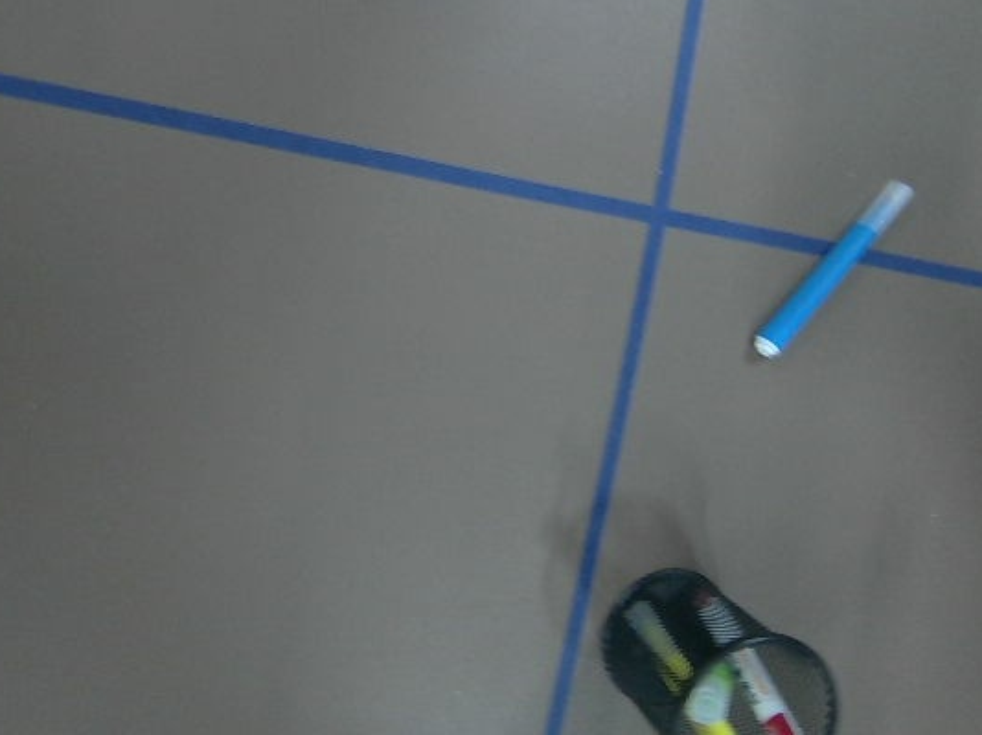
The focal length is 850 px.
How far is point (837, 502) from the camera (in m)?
0.53
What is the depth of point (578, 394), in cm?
48.4
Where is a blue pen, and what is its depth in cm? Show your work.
Position in the image: (773, 339)
Endpoints: (760, 353), (906, 186)
Size in the image = sqrt((906 - 760)^2 + (353 - 186)^2) = 222 px
True size ≈ 13.7 cm
Depth = focal length * true size / size in the image = 850 * 13.7 / 222 = 52.5 cm
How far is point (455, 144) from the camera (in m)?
0.46
